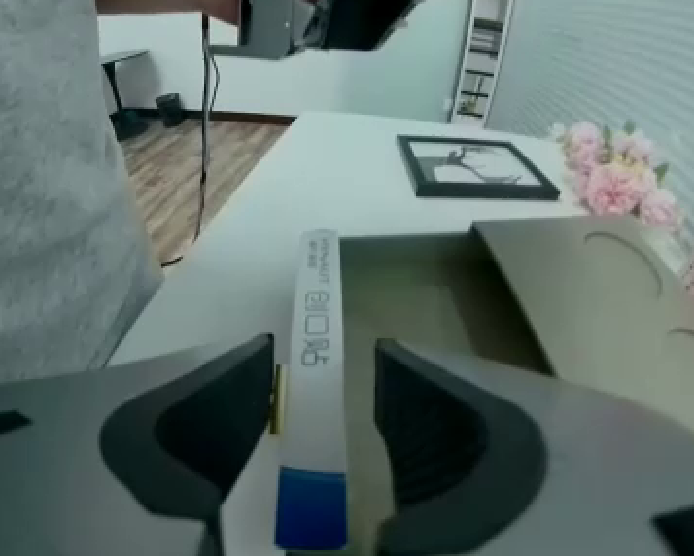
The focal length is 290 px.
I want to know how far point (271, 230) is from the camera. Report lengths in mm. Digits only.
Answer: 279
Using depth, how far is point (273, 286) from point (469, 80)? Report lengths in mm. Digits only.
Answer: 2397
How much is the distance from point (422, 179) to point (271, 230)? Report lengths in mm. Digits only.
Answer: 187
